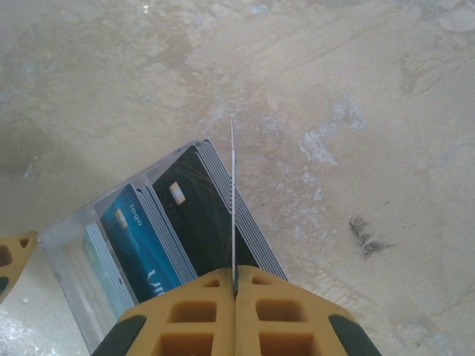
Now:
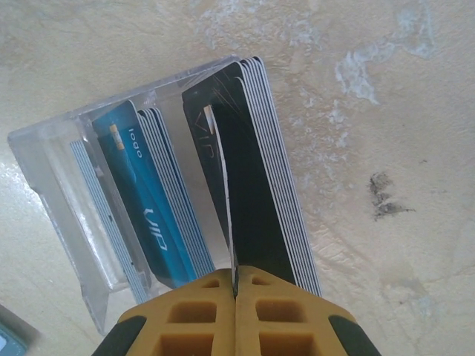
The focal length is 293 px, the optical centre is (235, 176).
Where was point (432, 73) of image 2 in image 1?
[369, 139]
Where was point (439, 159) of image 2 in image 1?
[399, 199]
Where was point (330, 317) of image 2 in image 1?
on the gripper
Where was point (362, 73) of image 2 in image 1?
[319, 145]
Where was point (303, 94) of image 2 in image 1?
[280, 165]
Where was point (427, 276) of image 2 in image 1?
[431, 309]
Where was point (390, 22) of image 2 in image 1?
[328, 111]
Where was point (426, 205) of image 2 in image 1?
[403, 239]
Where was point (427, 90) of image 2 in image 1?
[370, 150]
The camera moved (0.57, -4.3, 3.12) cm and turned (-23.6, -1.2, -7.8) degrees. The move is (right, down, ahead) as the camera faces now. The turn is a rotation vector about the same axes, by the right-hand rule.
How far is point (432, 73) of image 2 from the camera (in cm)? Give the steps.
In image 1: (369, 139)
Lens distortion: small
Without the rotation = (369, 139) rotated by (23.6, 1.2, 7.8) degrees = (409, 24)
Shift in y = 24 - 73 = -49 px
Pixels from centre = 24 - 176 = -152 px
Depth = (focal length · move down - pixels from centre · move ahead) / shift = (293 · (-4.3) - (-152) · 3.12) / (-49) = (-1259.9 - (-474.24)) / (-49) = -785.66 / (-49) = 16.0 cm
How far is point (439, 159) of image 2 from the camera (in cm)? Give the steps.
In image 1: (399, 199)
Lens distortion: small
Without the rotation = (399, 199) rotated by (23.6, 1.2, 7.8) degrees = (417, 99)
Shift in y = 99 - 159 = -60 px
Pixels from centre = 99 - 176 = -77 px
Depth = (focal length · move down - pixels from centre · move ahead) / shift = (293 · (-4.3) - (-77) · 3.12) / (-60) = (-1259.9 - (-240.24)) / (-60) = -1019.66 / (-60) = 17.0 cm
